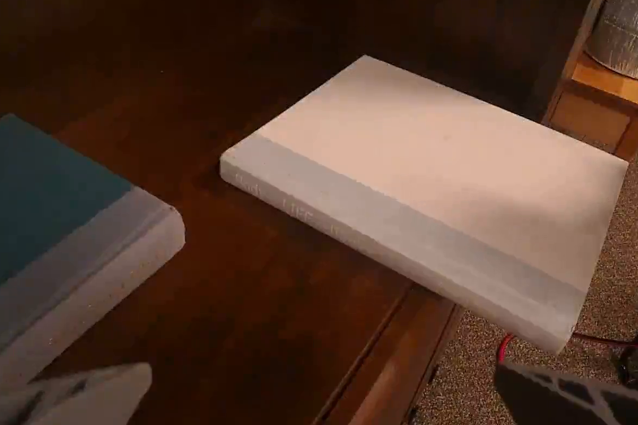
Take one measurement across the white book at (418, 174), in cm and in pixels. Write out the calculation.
Real size ≈ 23.6 cm
Edges: (285, 111), (597, 260)
Size in pixels = √((597 - 285)² + (260 - 111)²) = 346 px
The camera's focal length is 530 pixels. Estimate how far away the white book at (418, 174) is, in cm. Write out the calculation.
Depth = focal length × real size / size in pixels = 530 × 23.6 / 346 = 36.2 cm
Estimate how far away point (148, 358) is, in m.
0.261
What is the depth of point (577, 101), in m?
1.226
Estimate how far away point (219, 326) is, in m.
0.280
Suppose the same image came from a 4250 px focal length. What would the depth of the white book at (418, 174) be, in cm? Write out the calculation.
Depth = focal length × real size / size in pixels = 4250 × 23.6 / 346 = 289.9 cm
